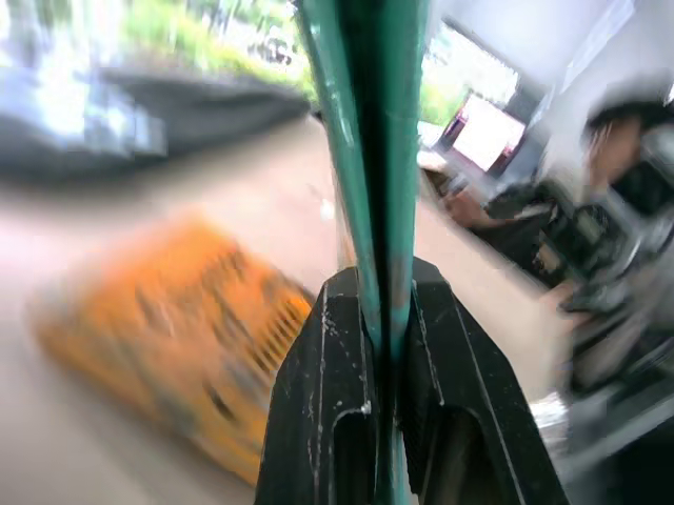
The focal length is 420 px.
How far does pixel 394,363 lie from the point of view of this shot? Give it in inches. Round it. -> 3 inches
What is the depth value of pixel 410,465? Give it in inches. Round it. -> 3 inches
